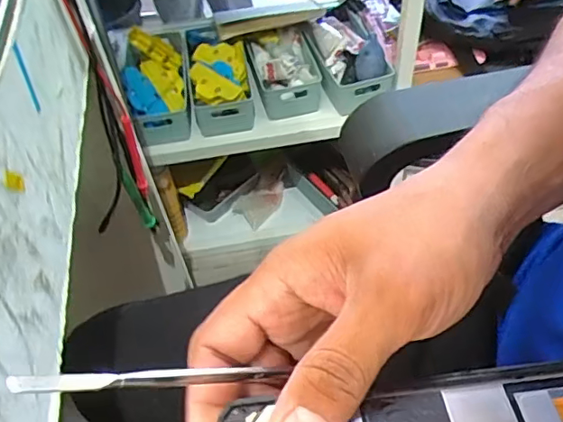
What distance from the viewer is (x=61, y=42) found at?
1.328ft

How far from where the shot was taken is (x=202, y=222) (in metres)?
1.16

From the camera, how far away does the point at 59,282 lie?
0.32m

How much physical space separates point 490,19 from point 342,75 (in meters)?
0.29

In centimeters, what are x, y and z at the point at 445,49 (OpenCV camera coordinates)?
(29.2, -28.8, 96.3)

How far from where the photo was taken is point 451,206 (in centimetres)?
20.4

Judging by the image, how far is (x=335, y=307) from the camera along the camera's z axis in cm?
20.1

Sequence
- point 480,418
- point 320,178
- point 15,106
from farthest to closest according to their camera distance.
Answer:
1. point 320,178
2. point 15,106
3. point 480,418

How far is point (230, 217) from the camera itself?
1168mm

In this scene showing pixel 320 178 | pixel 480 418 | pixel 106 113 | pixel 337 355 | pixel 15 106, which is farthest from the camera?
pixel 320 178

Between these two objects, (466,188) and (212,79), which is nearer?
(466,188)

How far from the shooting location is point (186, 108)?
2.866 feet

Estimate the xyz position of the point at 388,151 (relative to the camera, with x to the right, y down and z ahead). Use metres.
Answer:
(0.080, -0.044, 0.402)

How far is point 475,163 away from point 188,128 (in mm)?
733

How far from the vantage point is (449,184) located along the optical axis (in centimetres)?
21.0

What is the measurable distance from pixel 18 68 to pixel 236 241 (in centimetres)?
85.1

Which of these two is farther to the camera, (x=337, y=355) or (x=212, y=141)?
(x=212, y=141)

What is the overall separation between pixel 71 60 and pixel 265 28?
1.897 ft

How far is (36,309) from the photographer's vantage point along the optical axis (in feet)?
0.92

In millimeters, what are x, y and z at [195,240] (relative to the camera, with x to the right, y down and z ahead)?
(-183, 62, 1149)

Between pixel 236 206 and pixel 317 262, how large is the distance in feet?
3.20

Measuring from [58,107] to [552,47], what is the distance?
12.24 inches

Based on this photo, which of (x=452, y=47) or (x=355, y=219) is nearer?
(x=355, y=219)
